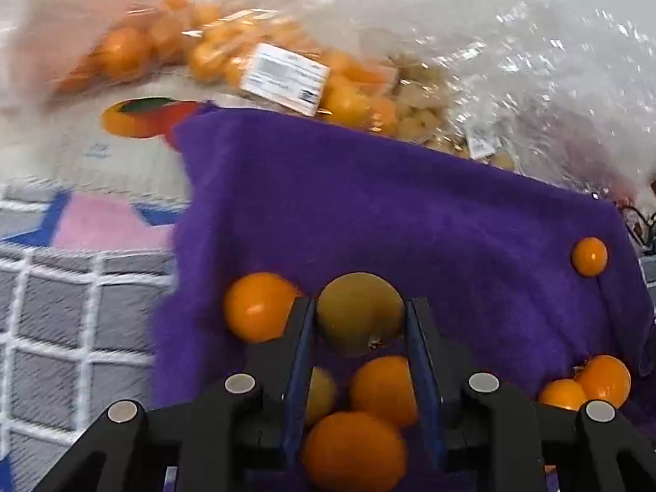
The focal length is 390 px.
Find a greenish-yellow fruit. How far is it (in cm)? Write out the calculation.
Pixel: (359, 313)
Edge pixels: (321, 331), (396, 291)
Size in pixels = √((396 - 321)² + (331 - 291)²) = 85 px
True size ≈ 2.5 cm
Distance = focal length × true size / size in pixels = 390 × 2.5 / 85 = 11.5 cm
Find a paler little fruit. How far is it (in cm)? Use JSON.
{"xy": [321, 394], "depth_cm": 14.6}
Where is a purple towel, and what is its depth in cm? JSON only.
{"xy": [418, 213], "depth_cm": 25.4}
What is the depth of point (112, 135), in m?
0.205
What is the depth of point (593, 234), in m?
0.303
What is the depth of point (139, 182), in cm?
19.6
